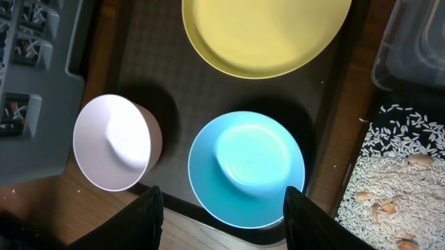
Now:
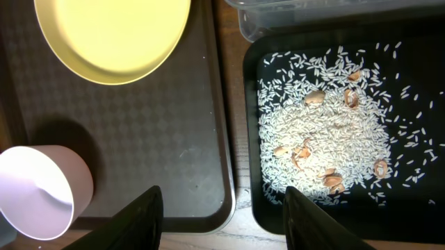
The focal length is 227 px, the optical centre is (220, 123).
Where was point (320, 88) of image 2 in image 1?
[430, 153]
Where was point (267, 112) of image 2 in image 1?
[363, 155]
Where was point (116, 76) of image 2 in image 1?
[230, 68]
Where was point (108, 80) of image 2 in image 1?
[223, 68]
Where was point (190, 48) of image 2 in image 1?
[312, 69]
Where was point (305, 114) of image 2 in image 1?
[404, 172]
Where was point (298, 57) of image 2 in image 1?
[418, 117]
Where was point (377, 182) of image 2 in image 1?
out of view
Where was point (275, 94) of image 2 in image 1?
[379, 142]
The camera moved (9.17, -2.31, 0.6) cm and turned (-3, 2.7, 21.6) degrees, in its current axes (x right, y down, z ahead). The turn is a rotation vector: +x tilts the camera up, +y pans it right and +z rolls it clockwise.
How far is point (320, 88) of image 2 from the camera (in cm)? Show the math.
Match in image 1: (430, 153)
Lens distortion: small
Corrected for the turn = (430, 153) rotated by (3, -2.7, -21.6) degrees = (406, 66)
Parallax in x = 406 - 320 = 86 px
Pixels from centre = 406 - 220 = 186 px
Depth = (focal length * move right - pixels from centre * move ahead) / parallax = (227 * 9.17 - 186 * 0.6) / 86 = (2081.59 - 111.6) / 86 = 1969.99 / 86 = 22.9 cm
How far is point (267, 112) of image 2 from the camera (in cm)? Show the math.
Match in image 1: (363, 155)
Lens distortion: small
Corrected for the turn = (363, 155) rotated by (3, -2.7, -21.6) degrees = (348, 91)
Parallax in x = 348 - 267 = 81 px
Pixels from centre = 348 - 220 = 128 px
Depth = (focal length * move right - pixels from centre * move ahead) / parallax = (227 * 9.17 - 128 * 0.6) / 81 = (2081.59 - 76.8) / 81 = 2004.79 / 81 = 24.8 cm
